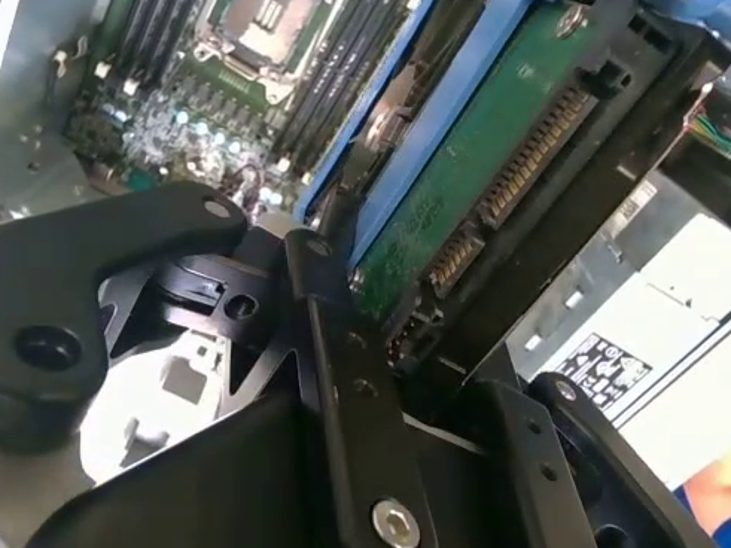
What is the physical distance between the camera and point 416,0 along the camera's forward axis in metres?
0.378

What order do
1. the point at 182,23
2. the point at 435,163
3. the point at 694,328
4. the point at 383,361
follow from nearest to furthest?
the point at 383,361 < the point at 435,163 < the point at 694,328 < the point at 182,23

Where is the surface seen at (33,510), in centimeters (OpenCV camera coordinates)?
(-3.5, 2.5, 6.1)

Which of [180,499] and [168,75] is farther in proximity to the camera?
[168,75]

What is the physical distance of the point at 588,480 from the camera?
108 mm

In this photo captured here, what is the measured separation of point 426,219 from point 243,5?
33.3 centimetres

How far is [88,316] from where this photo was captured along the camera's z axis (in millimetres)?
74

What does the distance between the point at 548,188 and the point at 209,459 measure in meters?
0.064

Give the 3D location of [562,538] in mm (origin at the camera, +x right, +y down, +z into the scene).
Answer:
(26, 35, 78)

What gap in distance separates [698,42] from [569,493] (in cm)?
6.7

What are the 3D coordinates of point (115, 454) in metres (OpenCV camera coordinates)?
(-0.273, 0.197, 0.640)

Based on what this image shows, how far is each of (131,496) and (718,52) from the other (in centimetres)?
9.5

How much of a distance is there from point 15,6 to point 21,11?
0.014m

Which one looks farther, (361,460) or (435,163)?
(435,163)

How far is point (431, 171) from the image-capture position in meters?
0.121

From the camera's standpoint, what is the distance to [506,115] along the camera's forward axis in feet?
0.337

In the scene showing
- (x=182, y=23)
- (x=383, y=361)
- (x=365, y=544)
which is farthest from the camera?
(x=182, y=23)

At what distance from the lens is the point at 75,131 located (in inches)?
17.10

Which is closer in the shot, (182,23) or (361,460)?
(361,460)

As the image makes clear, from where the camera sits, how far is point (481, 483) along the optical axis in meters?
0.091

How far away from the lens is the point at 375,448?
0.246 ft

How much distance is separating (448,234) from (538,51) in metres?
0.035

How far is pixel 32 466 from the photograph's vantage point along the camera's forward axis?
0.213ft
